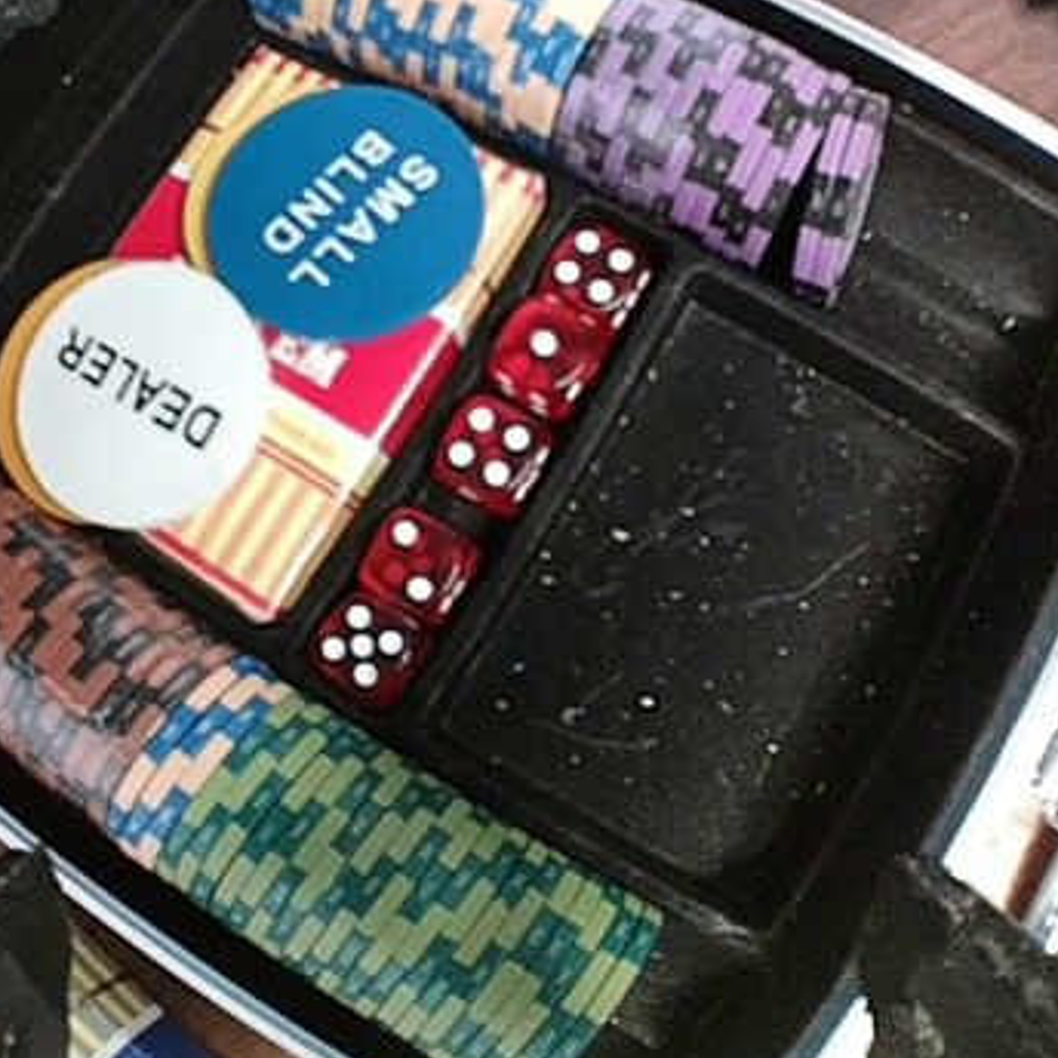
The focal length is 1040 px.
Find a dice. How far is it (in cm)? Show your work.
Pixel: (493, 453)
Endpoints: (446, 430), (537, 476)
Span in the image = sqrt((537 - 446)^2 + (476 - 430)^2) = 102 px
True span ≈ 1.7 cm
Depth = focal length * true span / span in the image = 1040 * 1.7 / 102 = 17.3 cm
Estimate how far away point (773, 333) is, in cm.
18.5
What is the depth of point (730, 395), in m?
0.188
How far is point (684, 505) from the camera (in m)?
0.184
